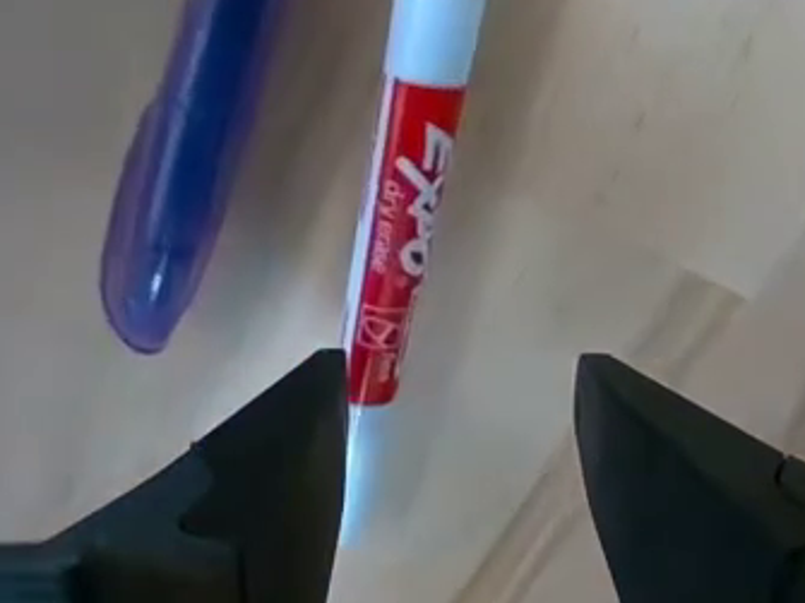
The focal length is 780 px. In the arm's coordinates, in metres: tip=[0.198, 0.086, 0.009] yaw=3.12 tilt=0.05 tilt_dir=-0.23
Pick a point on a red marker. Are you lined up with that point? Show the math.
Red marker: pixel (416, 181)
Going straight down, the gripper lands at: (474, 355)
Offset right in the image ≈ -0.009 m
Offset up in the image ≈ 0.030 m
Image right, in the arm's axes = (cos(yaw), sin(yaw)) = (cos(3.12), sin(3.12)) = (-1.000, 0.022)
Image up, in the arm's axes = (-sin(yaw), cos(yaw)) = (-0.022, -1.000)
Move = offset right · image right + offset up · image up = -0.009 · (-1.000, 0.022) + 0.030 · (-0.022, -1.000) = (0.008, -0.030) m
New position = tip + move = (0.198, 0.086) + (0.008, -0.030) = (0.206, 0.056) m
Distance to move = √(0.008² + (-0.030)²) = 0.031 m
Lined up (within 0.02 m)? 0.031 ≥ 0.02, so no
